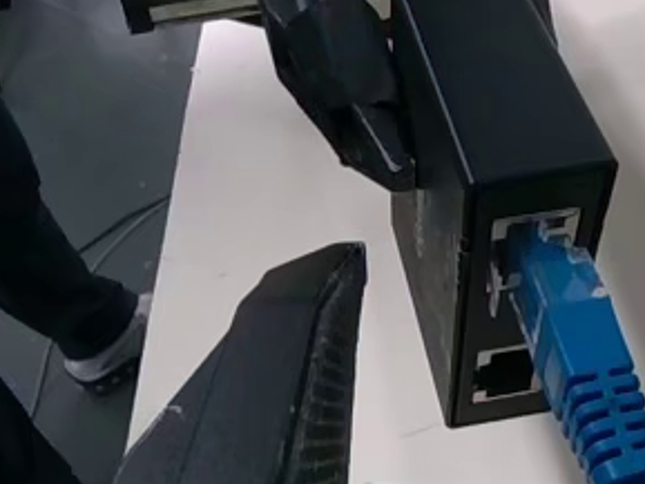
Hey, which is nearer the camera, the spot at pixel <561, 88> or the spot at pixel <422, 288>? Tell me briefly. -> The spot at pixel <561, 88> is nearer.
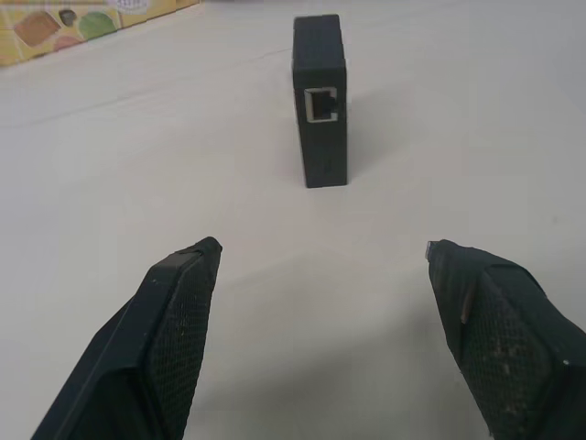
Hey, which is nearer the camera, the spot at pixel <334, 367> or the spot at pixel <466, 265>? Tell me briefly. -> The spot at pixel <466, 265> is nearer.
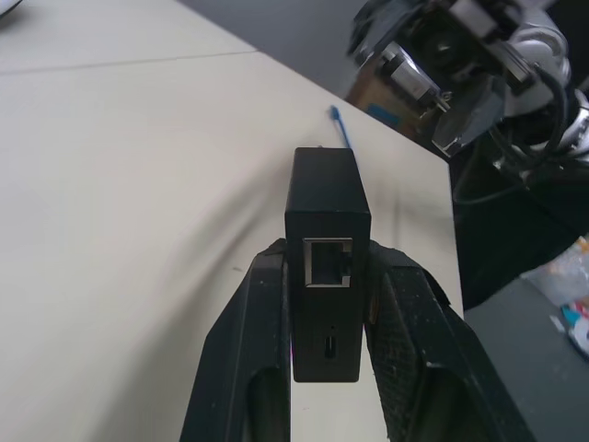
Hey, which is nearer the camera, the spot at pixel <412, 95> or the spot at pixel <131, 417>? Tell me briefly. -> The spot at pixel <131, 417> is nearer.
